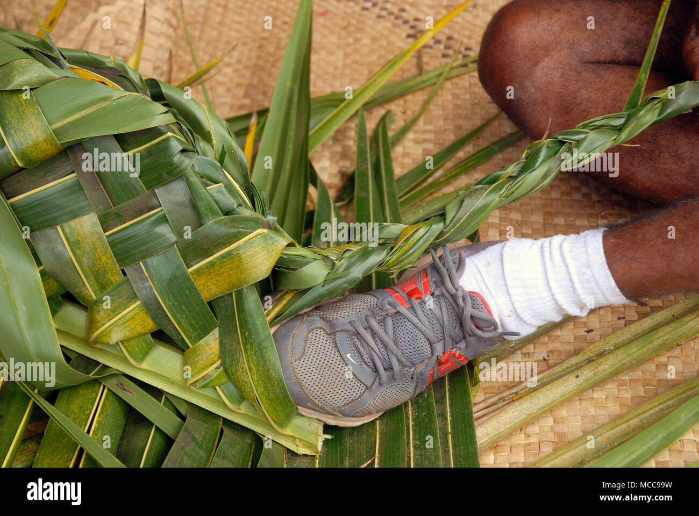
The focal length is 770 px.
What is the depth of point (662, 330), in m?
0.806
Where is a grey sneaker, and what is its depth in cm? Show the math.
Pixel: (384, 343)
Endpoints: (288, 387), (483, 299)
Size in the image = √((483 - 288)² + (387 - 299)²) = 214 px
Physical size ≈ 20.7 cm
Depth = focal length · physical size / size in the image = 770 · 20.7 / 214 = 74.5 cm
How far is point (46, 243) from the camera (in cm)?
66.3
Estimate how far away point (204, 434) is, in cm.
72.2
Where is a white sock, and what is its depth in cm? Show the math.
Pixel: (542, 279)
Endpoints: (461, 285), (611, 274)
Size in the image = √((611 - 461)² + (285 - 274)²) = 150 px
Physical size ≈ 14.5 cm
Depth = focal length · physical size / size in the image = 770 · 14.5 / 150 = 74.4 cm
